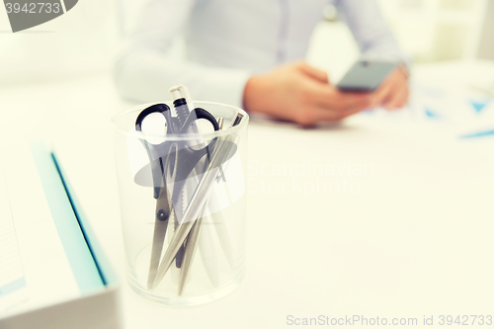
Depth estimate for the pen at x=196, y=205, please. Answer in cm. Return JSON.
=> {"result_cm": 34.9}
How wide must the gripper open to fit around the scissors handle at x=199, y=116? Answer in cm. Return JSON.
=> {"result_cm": 2.4}
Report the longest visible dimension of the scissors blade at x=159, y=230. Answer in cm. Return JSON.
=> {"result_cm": 8.4}
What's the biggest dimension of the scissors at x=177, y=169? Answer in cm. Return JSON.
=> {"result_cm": 12.3}
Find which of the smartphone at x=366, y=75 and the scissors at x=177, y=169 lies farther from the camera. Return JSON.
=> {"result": "smartphone"}
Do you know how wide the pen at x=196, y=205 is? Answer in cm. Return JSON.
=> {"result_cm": 1.0}
